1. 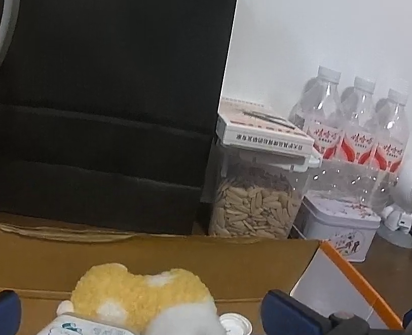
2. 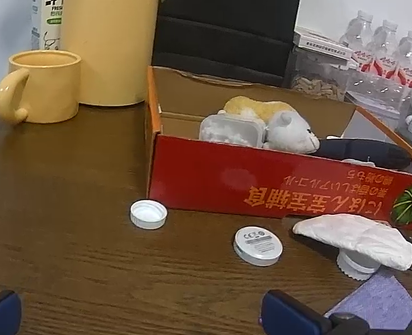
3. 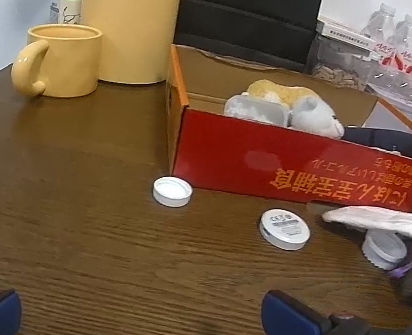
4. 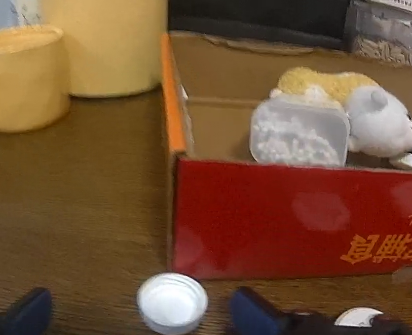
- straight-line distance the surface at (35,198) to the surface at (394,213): 20.8 centimeters
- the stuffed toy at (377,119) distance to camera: 25.2 centimeters
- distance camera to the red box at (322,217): 16.0 centimeters
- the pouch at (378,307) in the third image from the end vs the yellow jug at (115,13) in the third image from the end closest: The pouch
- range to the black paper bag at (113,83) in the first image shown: 37.6 centimeters
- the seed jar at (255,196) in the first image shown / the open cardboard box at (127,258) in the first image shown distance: 18.1 centimeters
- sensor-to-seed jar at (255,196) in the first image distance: 41.7 centimeters
